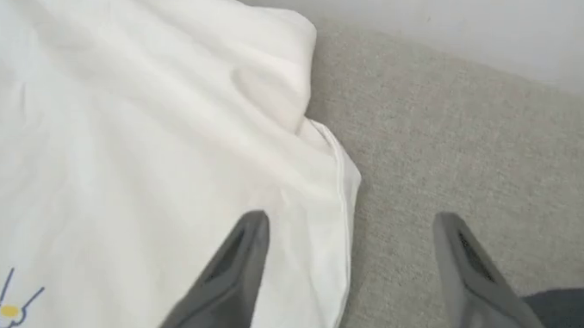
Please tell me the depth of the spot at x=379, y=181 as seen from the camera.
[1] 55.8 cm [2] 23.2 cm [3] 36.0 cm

2

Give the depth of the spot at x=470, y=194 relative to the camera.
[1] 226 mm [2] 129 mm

1

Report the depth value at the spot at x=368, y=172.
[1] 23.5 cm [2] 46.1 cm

1

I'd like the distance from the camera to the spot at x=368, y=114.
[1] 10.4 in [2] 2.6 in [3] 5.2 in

1

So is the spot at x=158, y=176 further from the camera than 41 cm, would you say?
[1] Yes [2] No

2

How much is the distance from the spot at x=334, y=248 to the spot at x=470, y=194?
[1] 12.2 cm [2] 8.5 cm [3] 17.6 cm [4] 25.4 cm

2

